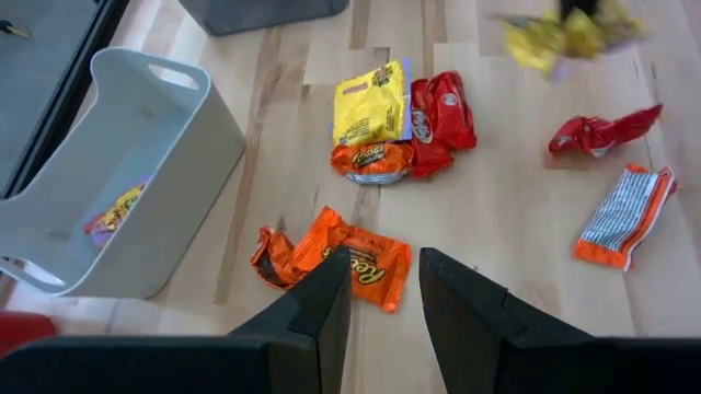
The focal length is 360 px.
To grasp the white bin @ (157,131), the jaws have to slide left.
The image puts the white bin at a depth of 14.6 inches.
